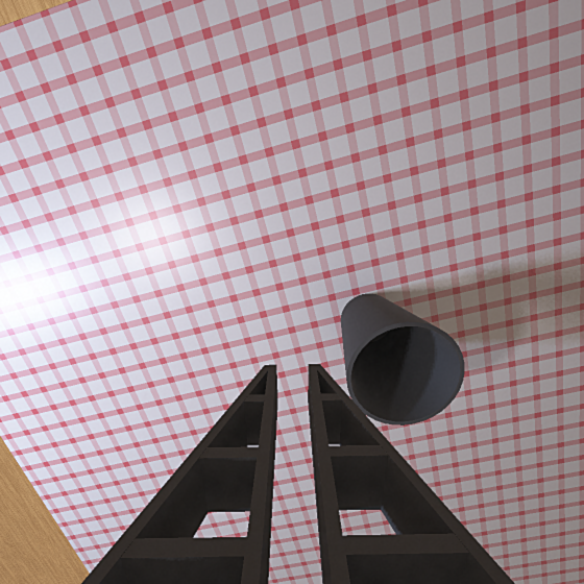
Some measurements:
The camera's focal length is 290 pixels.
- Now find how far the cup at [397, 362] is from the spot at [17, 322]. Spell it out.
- Thirty-nine centimetres.
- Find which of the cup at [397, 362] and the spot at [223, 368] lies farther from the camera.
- The spot at [223, 368].
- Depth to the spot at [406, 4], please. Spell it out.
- Twenty-two centimetres.
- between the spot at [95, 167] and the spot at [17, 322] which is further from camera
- The spot at [17, 322].
